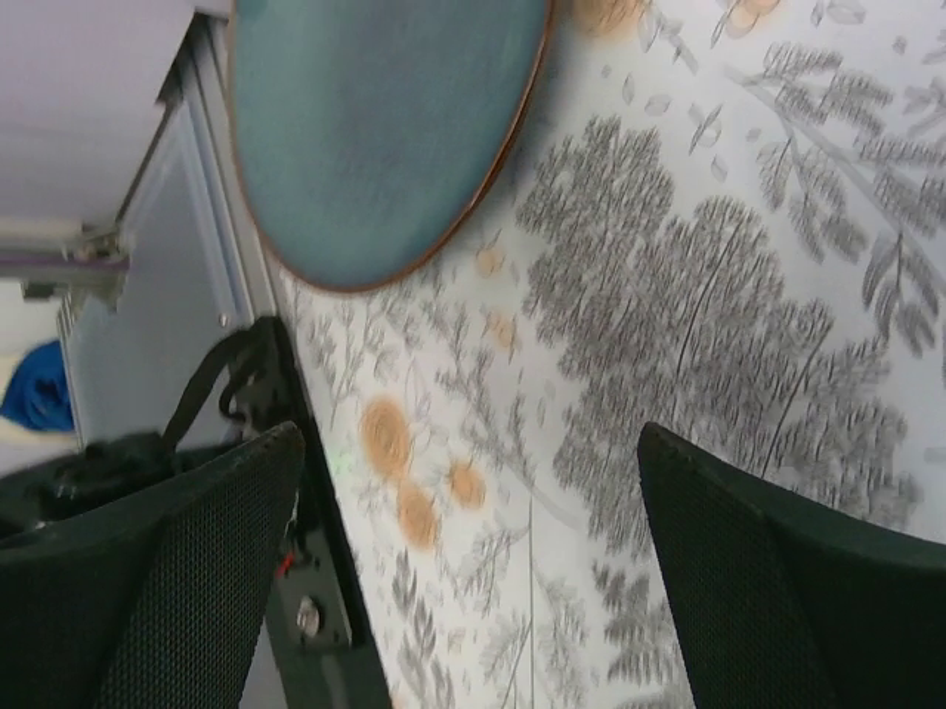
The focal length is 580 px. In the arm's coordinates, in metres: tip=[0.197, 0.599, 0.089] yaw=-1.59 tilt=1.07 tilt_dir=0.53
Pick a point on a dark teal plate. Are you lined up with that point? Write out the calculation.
Dark teal plate: pixel (376, 110)
Going straight down, the gripper lands at: (604, 414)
Offset right in the picture: about -0.106 m
Offset up in the picture: about 0.127 m
Picture right, in the arm's axes = (cos(yaw), sin(yaw)) = (cos(-1.59), sin(-1.59)) = (-0.019, -1.000)
Picture up, in the arm's axes = (-sin(yaw), cos(yaw)) = (1.000, -0.019)
Move = offset right * picture right + offset up * picture up = -0.106 * (-0.019, -1.000) + 0.127 * (1.000, -0.019) = (0.129, 0.104) m
Target = tip + move = (0.197, 0.599) + (0.129, 0.104) = (0.326, 0.703) m
Length of the move = sqrt(0.129^2 + 0.104^2) = 0.166 m
Lined up (within 0.02 m)? 0.166 >= 0.02, so no
